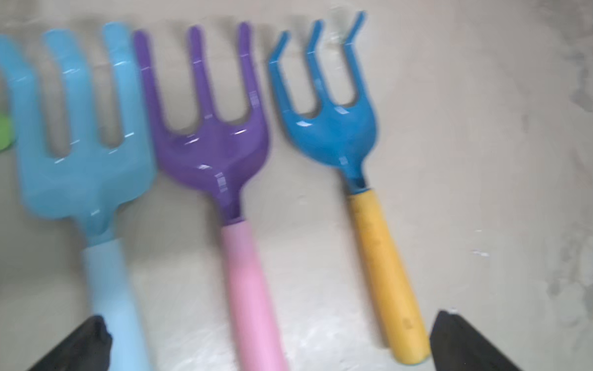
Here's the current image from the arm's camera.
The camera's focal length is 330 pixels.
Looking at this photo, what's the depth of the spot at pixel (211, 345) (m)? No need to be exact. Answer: Approximately 0.19 m.
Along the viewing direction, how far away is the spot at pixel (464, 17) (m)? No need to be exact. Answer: Approximately 0.27 m.
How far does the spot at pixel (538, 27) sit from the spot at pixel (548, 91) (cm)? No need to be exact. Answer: Approximately 6 cm.
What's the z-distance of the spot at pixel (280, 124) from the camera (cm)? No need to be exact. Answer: Approximately 21 cm.
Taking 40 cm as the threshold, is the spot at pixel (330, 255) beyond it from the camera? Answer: No.
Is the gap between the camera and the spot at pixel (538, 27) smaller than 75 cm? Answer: Yes.
